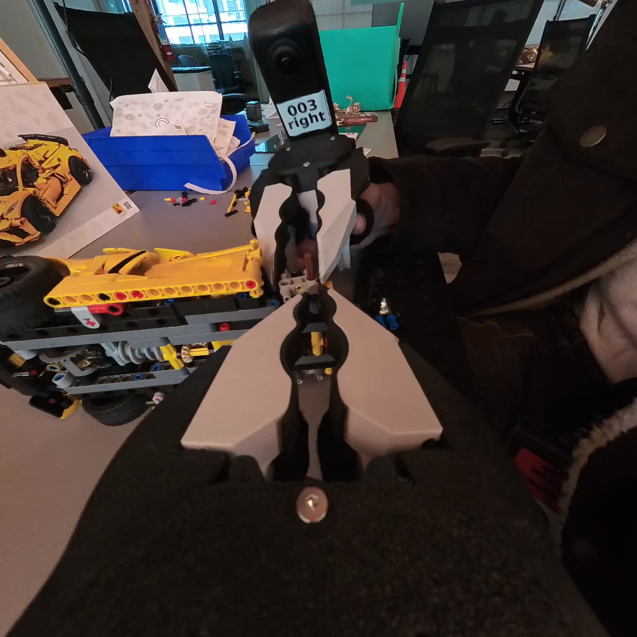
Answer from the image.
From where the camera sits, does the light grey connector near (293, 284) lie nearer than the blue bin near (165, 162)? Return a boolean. true
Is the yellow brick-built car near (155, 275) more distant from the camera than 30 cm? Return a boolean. false
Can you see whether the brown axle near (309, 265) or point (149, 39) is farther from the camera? point (149, 39)
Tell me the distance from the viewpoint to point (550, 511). 21.5 cm
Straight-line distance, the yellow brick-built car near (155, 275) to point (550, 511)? 33.6 cm
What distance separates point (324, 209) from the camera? 18.0 cm
